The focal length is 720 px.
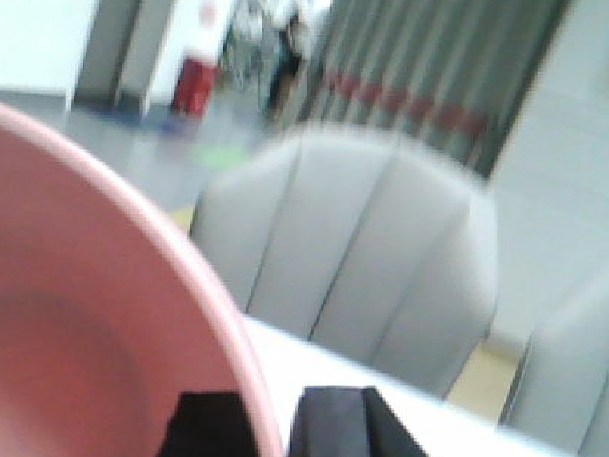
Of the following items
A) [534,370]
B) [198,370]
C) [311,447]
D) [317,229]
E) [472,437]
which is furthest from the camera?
[317,229]

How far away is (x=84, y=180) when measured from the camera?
0.369ft

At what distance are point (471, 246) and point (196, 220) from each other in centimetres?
41.1

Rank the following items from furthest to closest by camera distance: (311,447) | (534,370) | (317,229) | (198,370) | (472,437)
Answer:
1. (317,229)
2. (534,370)
3. (472,437)
4. (198,370)
5. (311,447)

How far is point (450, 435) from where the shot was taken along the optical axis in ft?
2.086

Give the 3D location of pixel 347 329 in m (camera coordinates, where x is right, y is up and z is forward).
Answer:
(0.068, -0.161, 1.160)

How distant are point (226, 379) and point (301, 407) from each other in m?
0.030

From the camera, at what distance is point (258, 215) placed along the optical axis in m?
1.143

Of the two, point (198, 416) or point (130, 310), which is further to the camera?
point (130, 310)

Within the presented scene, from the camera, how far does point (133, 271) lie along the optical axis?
0.460 ft

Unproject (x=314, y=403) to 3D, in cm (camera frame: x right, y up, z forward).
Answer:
(0.2, -2.6, 10.7)

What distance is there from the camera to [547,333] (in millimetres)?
970

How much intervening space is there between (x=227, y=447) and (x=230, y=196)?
3.353 feet

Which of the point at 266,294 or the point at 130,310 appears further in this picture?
the point at 266,294

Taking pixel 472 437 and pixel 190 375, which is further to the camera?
pixel 472 437

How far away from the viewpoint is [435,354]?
3.429ft

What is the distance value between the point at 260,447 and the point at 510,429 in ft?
3.154

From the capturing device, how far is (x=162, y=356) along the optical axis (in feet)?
0.489

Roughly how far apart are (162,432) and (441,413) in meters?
0.554

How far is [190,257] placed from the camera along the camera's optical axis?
0.105 m

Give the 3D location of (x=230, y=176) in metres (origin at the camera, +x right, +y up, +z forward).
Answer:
(-0.115, 0.081, 1.125)

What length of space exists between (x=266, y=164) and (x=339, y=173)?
12.2 centimetres

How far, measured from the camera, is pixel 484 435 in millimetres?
656
